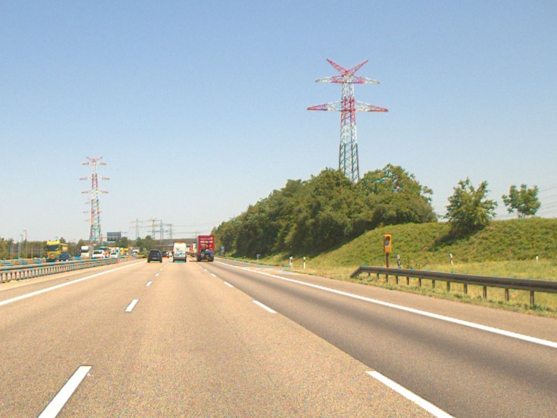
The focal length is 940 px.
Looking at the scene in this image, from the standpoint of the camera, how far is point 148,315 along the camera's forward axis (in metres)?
22.1

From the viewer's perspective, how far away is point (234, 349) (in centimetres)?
1464

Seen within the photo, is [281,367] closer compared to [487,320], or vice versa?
[281,367]

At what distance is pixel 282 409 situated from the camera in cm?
908

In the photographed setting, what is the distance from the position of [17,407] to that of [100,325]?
1003cm

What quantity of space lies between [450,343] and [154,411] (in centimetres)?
815

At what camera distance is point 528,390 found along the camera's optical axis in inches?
421

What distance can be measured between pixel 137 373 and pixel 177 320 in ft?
28.9

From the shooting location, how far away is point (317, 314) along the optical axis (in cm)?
2294

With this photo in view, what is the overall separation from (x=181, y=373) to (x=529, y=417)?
4506 millimetres

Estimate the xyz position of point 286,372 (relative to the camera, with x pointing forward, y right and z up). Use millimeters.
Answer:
(11958, 106, -1989)

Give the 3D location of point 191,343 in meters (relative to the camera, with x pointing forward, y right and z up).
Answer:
(15.55, -1.46, -2.14)

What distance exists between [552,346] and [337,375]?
5.36m

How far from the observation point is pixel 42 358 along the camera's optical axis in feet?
43.3

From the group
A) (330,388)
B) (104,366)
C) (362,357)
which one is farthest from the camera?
(362,357)

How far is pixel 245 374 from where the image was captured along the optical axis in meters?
11.6

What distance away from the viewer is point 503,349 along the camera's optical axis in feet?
49.6

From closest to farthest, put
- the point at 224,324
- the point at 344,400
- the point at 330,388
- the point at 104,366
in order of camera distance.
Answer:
the point at 344,400, the point at 330,388, the point at 104,366, the point at 224,324

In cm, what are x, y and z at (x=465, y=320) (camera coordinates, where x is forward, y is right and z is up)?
(2174, 425, -243)

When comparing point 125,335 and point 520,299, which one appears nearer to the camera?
point 125,335

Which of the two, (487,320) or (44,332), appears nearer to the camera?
(44,332)

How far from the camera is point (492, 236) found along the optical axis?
80155 mm

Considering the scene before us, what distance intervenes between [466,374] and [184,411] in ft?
14.7
